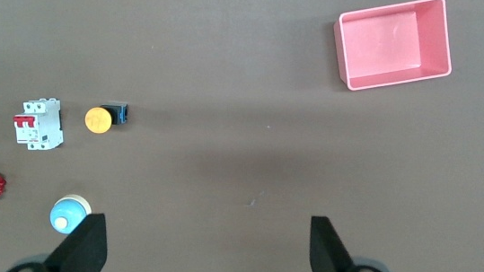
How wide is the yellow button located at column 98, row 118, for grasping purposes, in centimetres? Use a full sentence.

In reality, the yellow button located at column 98, row 118 is 3.9 centimetres wide.

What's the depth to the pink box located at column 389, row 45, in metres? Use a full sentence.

The estimated depth of the pink box located at column 389, row 45 from the camera is 0.546 metres.

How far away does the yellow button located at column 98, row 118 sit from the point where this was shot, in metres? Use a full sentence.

In camera coordinates, the yellow button located at column 98, row 118 has a depth of 0.507 metres.

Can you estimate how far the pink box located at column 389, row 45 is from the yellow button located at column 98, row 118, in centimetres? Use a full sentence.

The distance separating the yellow button located at column 98, row 118 and the pink box located at column 389, row 45 is roughly 45.9 centimetres.

